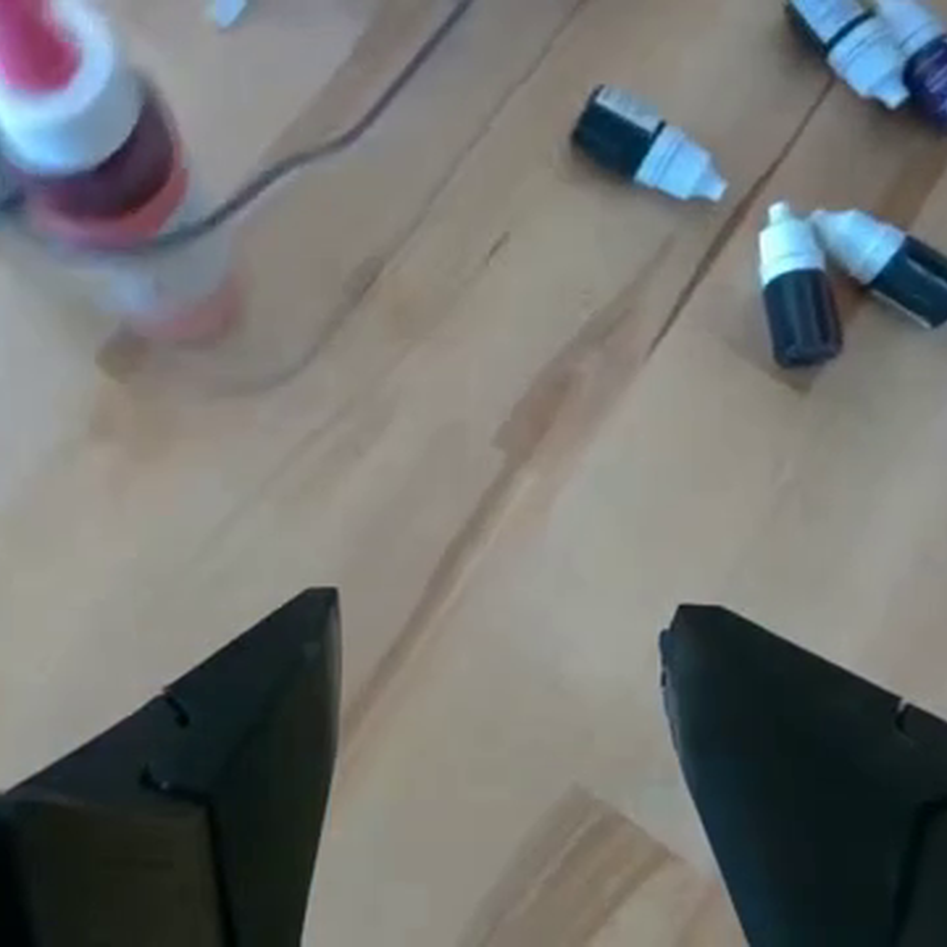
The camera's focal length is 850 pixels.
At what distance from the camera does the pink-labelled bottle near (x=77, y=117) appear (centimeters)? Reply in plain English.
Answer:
Measured from the camera, the pink-labelled bottle near (x=77, y=117) is 15.5 centimeters away.
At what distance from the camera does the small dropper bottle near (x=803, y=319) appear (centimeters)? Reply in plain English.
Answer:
Measured from the camera, the small dropper bottle near (x=803, y=319) is 23.5 centimeters away.
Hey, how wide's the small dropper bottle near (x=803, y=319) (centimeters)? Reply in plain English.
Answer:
From the image, the width of the small dropper bottle near (x=803, y=319) is estimated at 1.7 centimeters.
